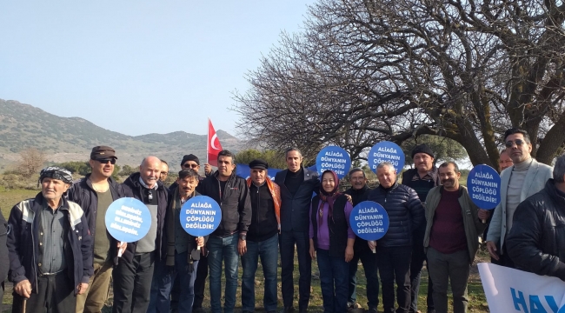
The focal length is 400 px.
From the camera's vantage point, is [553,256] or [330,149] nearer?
[553,256]

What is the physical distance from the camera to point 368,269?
16.9 ft

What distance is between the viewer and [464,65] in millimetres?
8414

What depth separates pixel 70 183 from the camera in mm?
3725

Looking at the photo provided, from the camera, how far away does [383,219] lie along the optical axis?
4.64 metres

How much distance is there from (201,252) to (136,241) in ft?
2.88

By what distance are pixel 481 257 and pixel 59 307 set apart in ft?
26.4

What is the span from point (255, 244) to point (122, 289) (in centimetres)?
163

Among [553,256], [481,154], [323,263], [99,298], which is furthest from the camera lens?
[481,154]

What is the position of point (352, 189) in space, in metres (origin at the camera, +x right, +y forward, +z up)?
(0.92, 5.29, -0.44)

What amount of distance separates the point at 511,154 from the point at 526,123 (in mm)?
5675

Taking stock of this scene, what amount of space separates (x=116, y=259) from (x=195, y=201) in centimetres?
102

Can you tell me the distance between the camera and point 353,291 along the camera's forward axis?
18.4 feet

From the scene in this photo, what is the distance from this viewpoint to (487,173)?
4.26 meters

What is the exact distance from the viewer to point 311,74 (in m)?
9.88

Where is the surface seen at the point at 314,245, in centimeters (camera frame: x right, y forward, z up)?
(40, 509, -113)

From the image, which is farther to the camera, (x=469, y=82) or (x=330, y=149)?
(x=469, y=82)

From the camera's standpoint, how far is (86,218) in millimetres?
3920

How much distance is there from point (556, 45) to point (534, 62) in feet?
2.31

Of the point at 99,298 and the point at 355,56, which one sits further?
the point at 355,56

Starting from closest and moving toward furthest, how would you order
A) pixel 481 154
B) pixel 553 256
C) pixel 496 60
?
pixel 553 256
pixel 496 60
pixel 481 154

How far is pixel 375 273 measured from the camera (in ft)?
16.9

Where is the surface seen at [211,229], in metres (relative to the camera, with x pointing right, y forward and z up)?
(-0.83, 4.69, -0.85)
